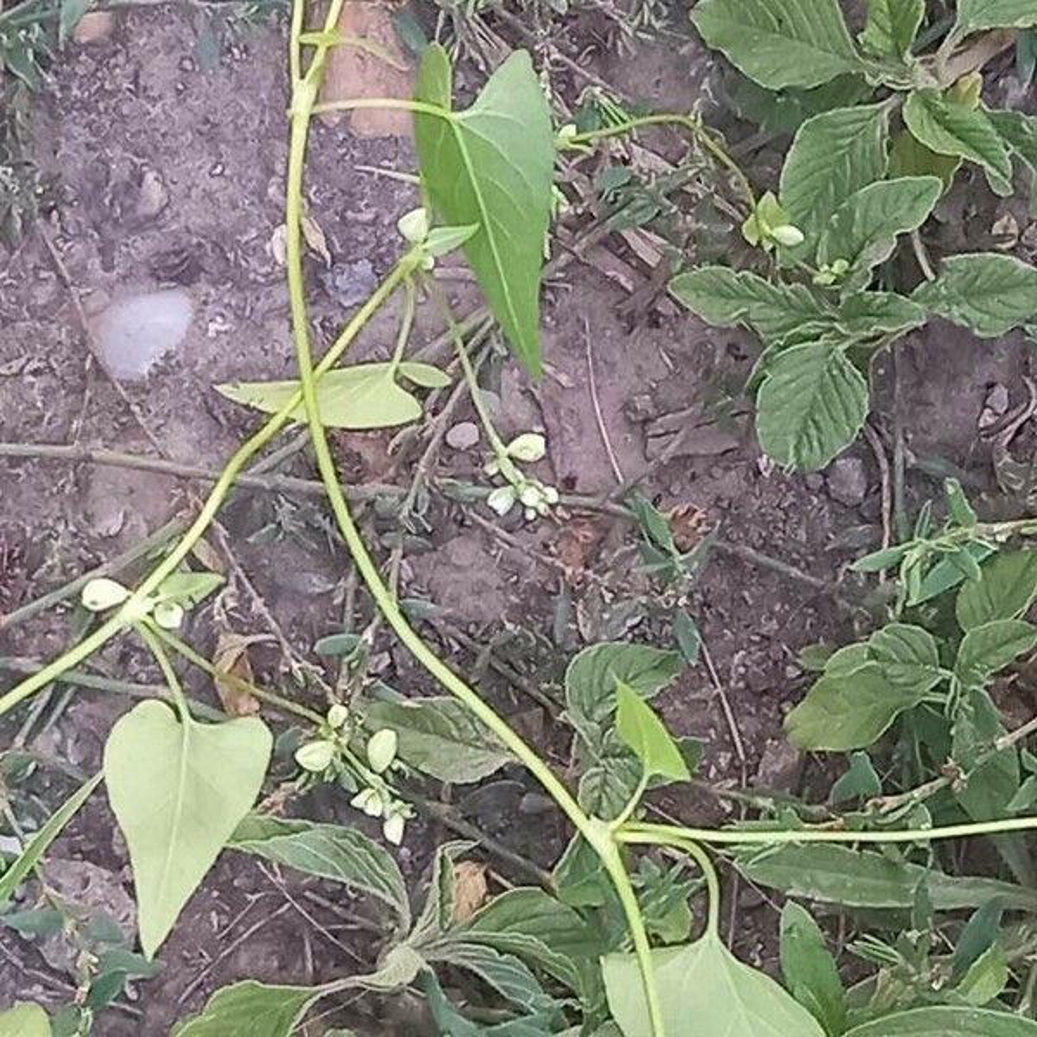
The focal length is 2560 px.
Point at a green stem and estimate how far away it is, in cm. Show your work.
Pixel: (381, 588)
Edges: (303, 0), (657, 1029)
Apparent span = √((657 - 303)² + (1029 - 0)²) = 1088 px
Real span ≈ 12.3 cm
Depth = focal length × real span / apparent span = 2560 × 12.3 / 1088 = 28.9 cm
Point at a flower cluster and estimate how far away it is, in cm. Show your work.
Pixel: (358, 769)
Edges: (324, 725), (405, 827)
Apparent span = √((405 - 324)² + (827 - 725)²) = 130 px
Real span ≈ 1.6 cm
Depth = focal length × real span / apparent span = 2560 × 1.6 / 130 = 31.5 cm
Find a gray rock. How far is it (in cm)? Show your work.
Pixel: (142, 330)
Edges: (104, 362), (189, 296)
Apparent span = √((189 - 104)² + (362 - 296)²) = 108 px
Real span ≈ 1.5 cm
Depth = focal length × real span / apparent span = 2560 × 1.5 / 108 = 35.6 cm
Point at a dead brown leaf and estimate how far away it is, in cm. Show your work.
Pixel: (237, 671)
Edges: (229, 631), (239, 716)
Apparent span = √((239 - 229)² + (716 - 631)²) = 86 px
Real span ≈ 1.2 cm
Depth = focal length × real span / apparent span = 2560 × 1.2 / 86 = 35.7 cm
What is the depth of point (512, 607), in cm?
35.9
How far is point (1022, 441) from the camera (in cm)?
36.2
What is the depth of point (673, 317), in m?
0.362
